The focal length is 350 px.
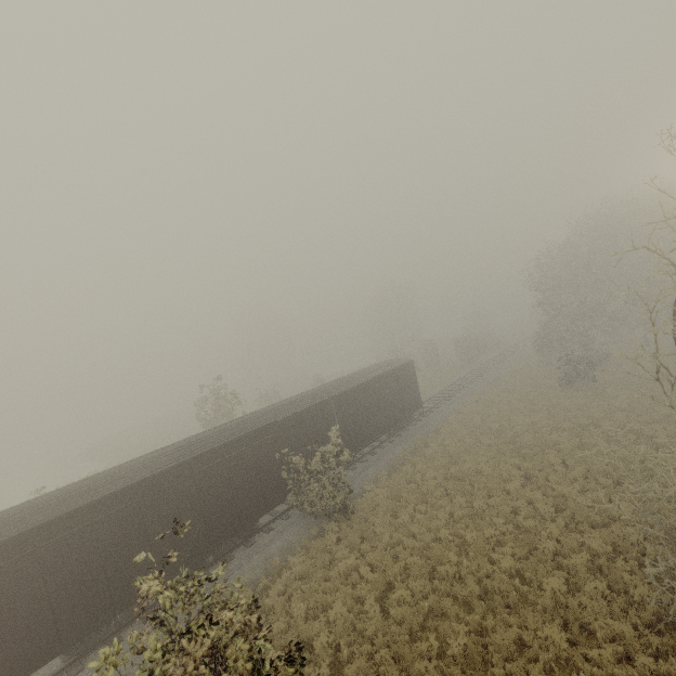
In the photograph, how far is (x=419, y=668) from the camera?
870 centimetres

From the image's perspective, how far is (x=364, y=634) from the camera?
994cm

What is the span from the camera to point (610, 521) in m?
12.4

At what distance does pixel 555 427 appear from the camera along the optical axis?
66.4ft

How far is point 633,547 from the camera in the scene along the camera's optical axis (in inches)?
424

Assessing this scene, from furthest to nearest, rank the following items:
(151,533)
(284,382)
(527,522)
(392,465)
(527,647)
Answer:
(284,382), (392,465), (527,522), (151,533), (527,647)

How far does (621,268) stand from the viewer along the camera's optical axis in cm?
3250

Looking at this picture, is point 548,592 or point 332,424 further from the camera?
point 332,424

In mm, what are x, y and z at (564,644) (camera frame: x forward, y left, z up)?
(8257, -5420, -7327)

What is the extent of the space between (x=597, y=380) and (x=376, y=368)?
17468 millimetres

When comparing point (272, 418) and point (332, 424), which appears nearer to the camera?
point (272, 418)

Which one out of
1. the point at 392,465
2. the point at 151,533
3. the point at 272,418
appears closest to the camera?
the point at 151,533

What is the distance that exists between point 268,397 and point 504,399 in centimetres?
2507

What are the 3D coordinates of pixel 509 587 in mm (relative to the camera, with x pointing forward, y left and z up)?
(10305, -5116, -7463)

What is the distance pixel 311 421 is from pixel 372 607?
832 centimetres

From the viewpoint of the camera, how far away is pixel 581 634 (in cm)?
884

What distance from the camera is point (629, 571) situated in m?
10.4

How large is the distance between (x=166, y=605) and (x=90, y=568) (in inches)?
300

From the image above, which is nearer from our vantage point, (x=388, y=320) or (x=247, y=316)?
(x=388, y=320)

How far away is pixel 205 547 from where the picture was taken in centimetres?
1300

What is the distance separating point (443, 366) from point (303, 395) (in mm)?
33985
